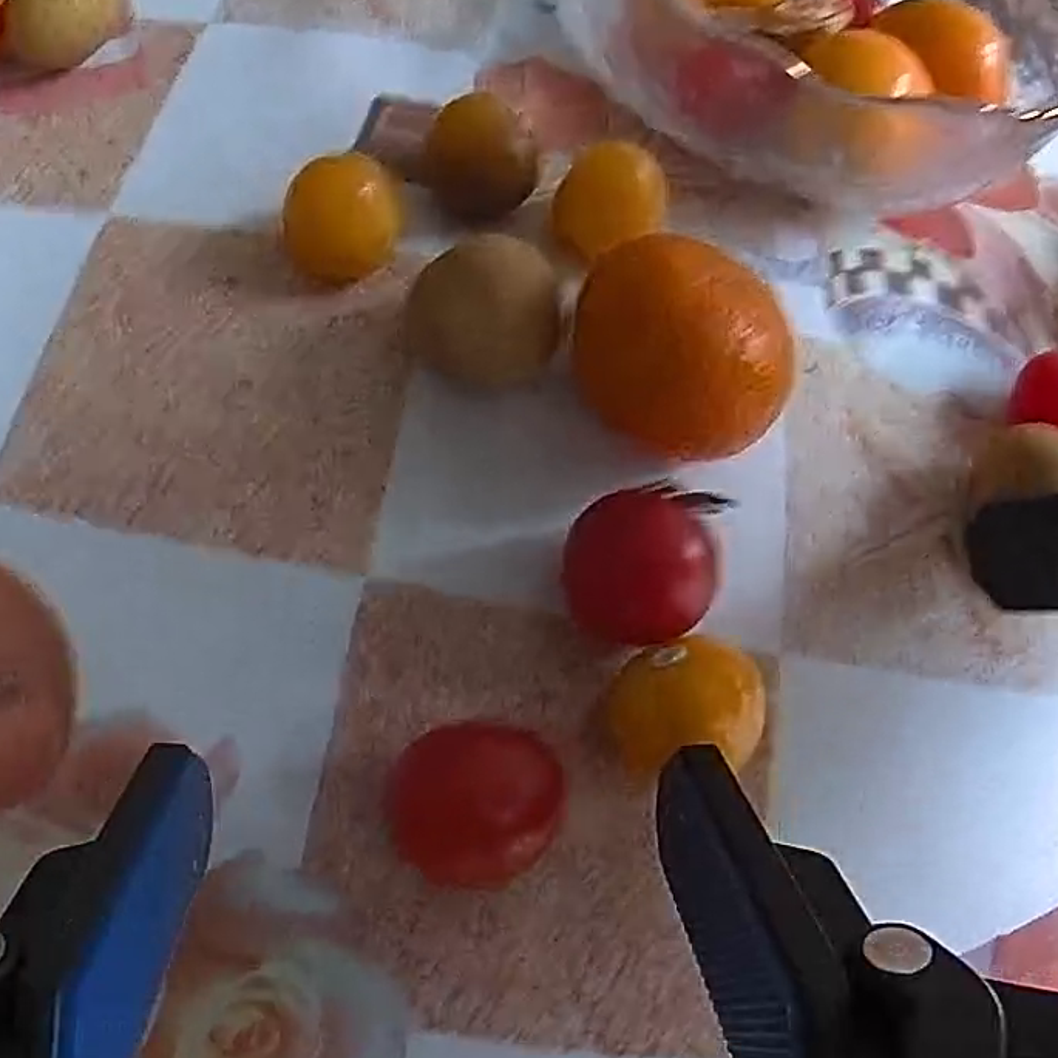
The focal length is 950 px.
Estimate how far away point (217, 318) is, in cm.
16.2
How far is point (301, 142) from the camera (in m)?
0.18
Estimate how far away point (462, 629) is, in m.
0.14
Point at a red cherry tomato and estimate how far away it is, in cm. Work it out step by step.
Pixel: (476, 796)
Edge pixels: (386, 800), (562, 809)
Size in pixels = sqrt((562 - 386)^2 + (809 - 800)^2) = 176 px
Physical size ≈ 2.2 cm
Depth = focal length * physical size / size in pixels = 950 * 2.2 / 176 = 11.9 cm
